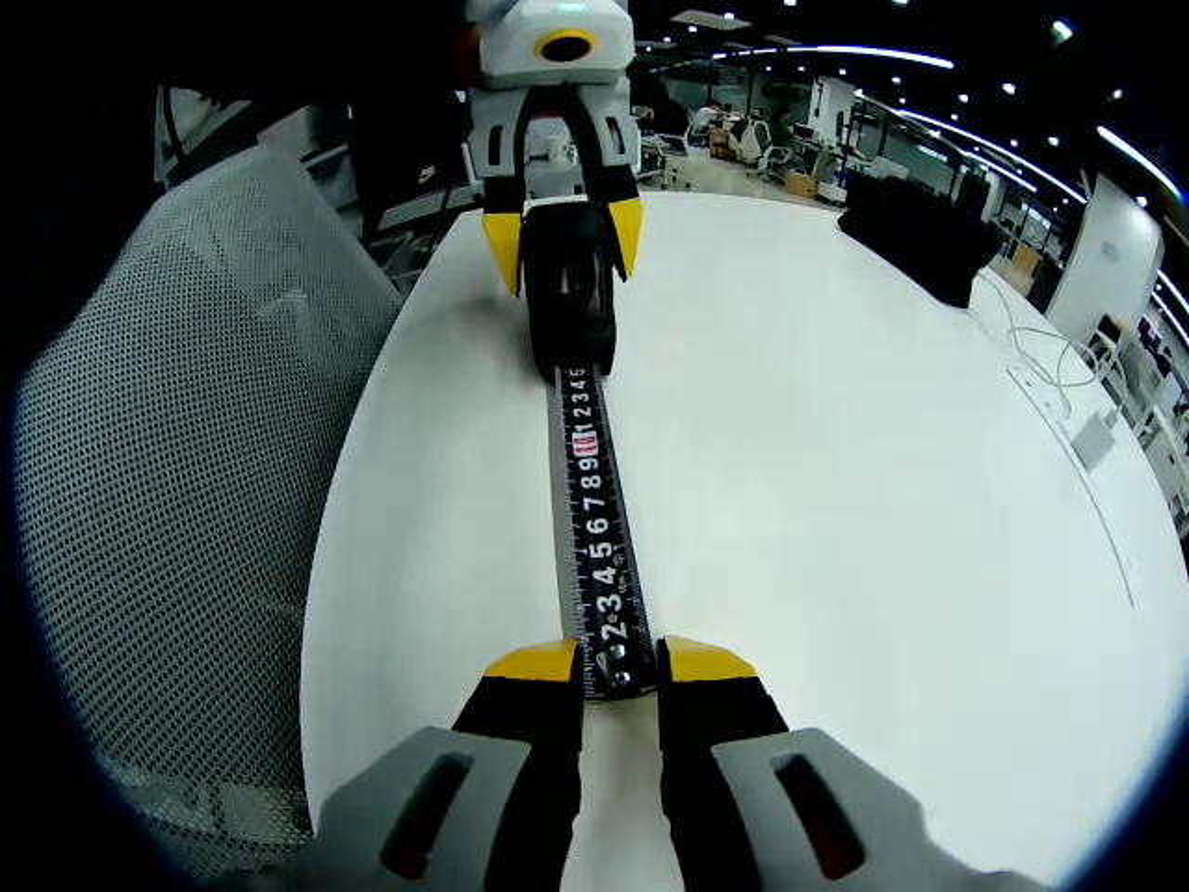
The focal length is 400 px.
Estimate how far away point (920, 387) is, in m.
0.216
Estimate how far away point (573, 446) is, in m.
0.169
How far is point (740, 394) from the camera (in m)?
0.205
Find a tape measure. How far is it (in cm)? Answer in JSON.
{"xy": [608, 599], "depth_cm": 12.2}
